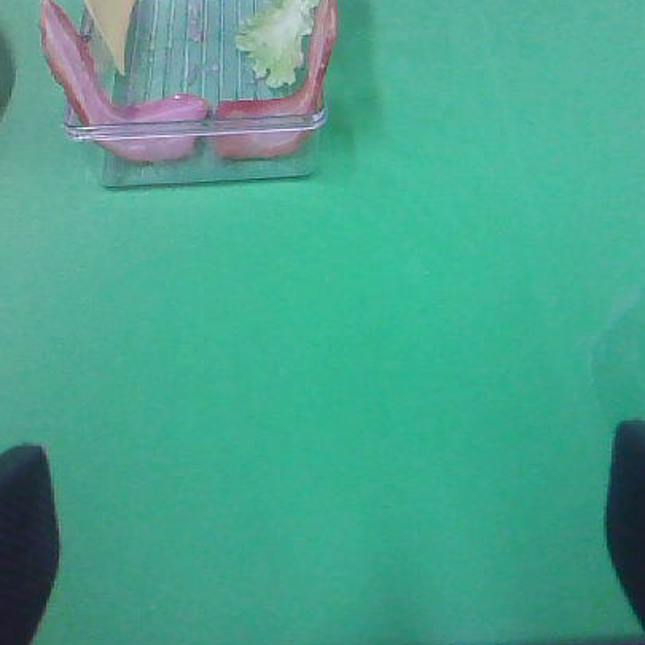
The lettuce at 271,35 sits 419 millimeters from the gripper's fingertips.
